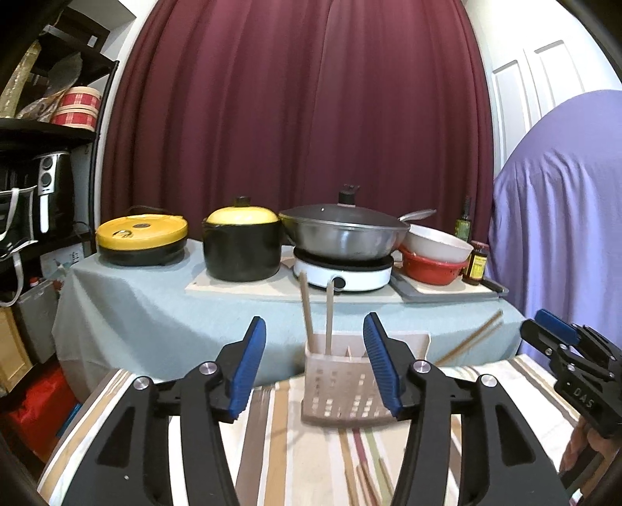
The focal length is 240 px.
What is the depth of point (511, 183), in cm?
66.6
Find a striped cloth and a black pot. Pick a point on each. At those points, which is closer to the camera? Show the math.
Striped cloth: pixel (279, 436), depth ≈ 28.2 cm
Black pot: pixel (242, 245), depth ≈ 53.5 cm
Compare the depths: 28.2 < 53.5
Answer: striped cloth
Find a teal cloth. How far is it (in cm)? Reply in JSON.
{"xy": [155, 311], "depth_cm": 42.4}
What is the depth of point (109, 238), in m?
0.43
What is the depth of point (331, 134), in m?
0.82
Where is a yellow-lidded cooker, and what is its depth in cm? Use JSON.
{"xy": [141, 241], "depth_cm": 47.6}
